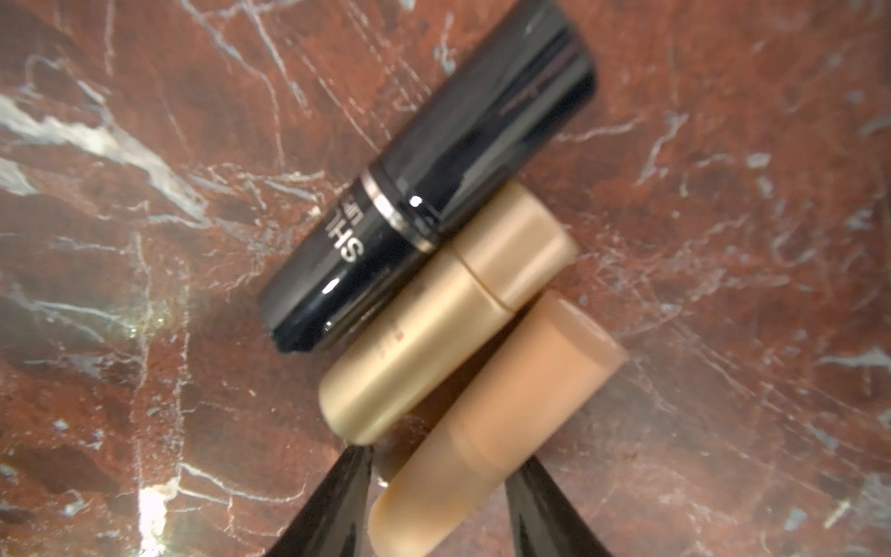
- Where does the peach lipstick at (x=496, y=419) sit laterally compared with the fingertips?
- right by 13 mm
- How far is the black lipstick at (x=429, y=178) from where the picture was taken?
(A) 55 mm
(B) 34 mm
(C) 87 mm
- A
- From where this photo was taken, how far away is the gold lipstick at (x=444, y=314)?
(A) 29 mm
(B) 137 mm
(C) 63 mm
- C
- Calculate the tool-frame translation, excluding approach, that aligns the gripper with the black lipstick at (x=429, y=178).
(A) left by 2 mm and up by 78 mm
(B) left by 2 mm and down by 78 mm
- A
